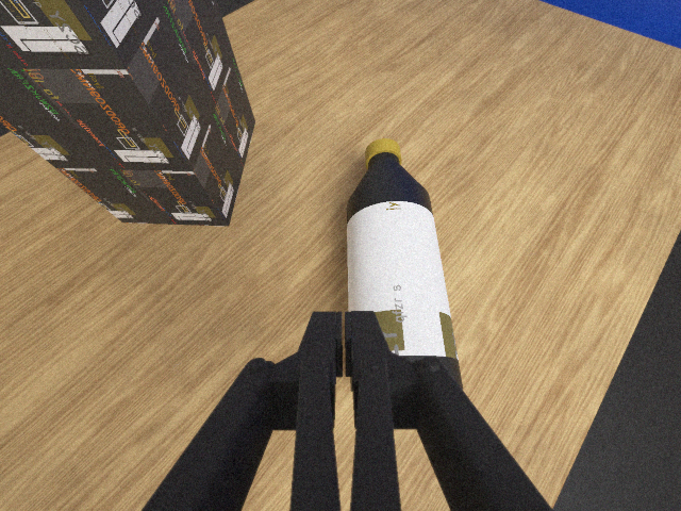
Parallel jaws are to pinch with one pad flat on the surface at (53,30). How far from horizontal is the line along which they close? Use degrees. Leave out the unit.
0
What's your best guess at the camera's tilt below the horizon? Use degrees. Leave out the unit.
63
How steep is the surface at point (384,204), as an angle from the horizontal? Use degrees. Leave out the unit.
13
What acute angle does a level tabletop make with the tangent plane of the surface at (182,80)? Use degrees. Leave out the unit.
90
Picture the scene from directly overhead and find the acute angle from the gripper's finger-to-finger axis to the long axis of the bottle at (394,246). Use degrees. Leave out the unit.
90
